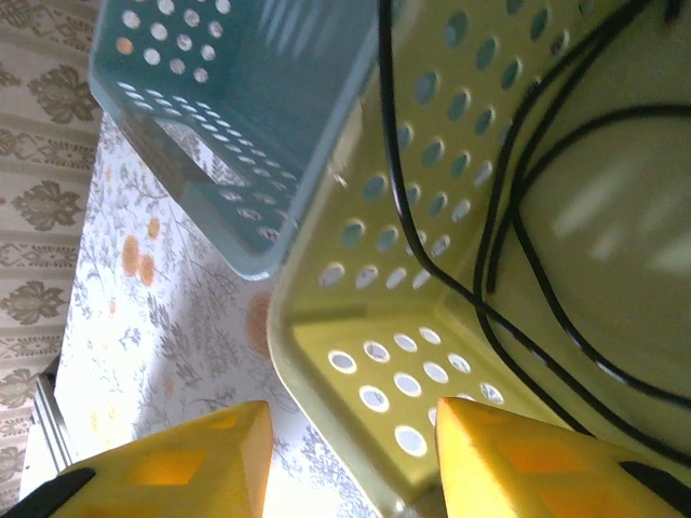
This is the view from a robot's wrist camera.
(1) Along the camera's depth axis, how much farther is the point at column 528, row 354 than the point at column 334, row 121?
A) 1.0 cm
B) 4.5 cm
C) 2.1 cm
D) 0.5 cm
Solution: B) 4.5 cm
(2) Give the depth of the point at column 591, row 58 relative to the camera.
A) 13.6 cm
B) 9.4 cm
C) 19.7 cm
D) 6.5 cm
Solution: A) 13.6 cm
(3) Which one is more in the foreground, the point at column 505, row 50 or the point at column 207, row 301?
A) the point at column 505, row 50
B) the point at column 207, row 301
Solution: A) the point at column 505, row 50
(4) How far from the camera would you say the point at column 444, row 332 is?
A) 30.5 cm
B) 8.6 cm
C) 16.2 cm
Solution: C) 16.2 cm
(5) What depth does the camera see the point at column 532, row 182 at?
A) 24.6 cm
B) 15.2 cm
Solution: B) 15.2 cm
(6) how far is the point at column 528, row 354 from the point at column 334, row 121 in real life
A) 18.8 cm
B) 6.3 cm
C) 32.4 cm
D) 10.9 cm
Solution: D) 10.9 cm
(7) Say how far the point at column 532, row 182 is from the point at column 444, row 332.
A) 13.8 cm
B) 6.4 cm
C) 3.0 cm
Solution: B) 6.4 cm
